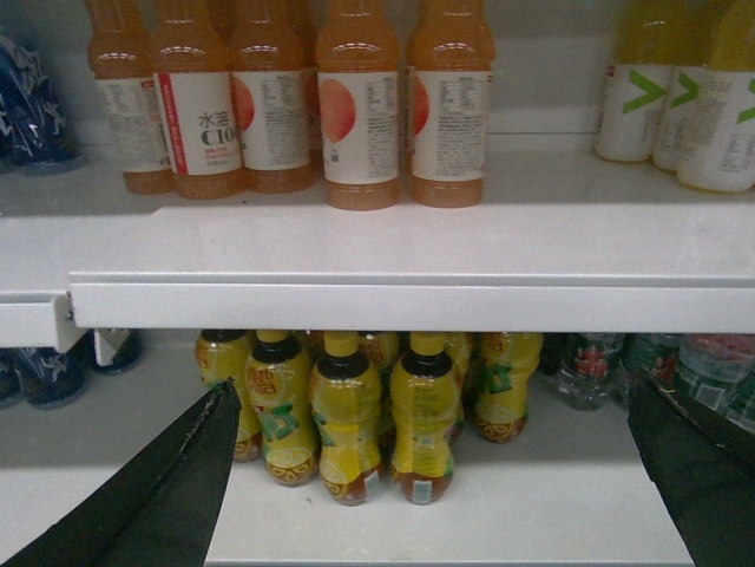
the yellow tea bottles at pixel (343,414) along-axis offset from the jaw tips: 9.2 in.
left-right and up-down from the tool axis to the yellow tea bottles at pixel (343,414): Left by 1.8 in / down by 9.3 in.
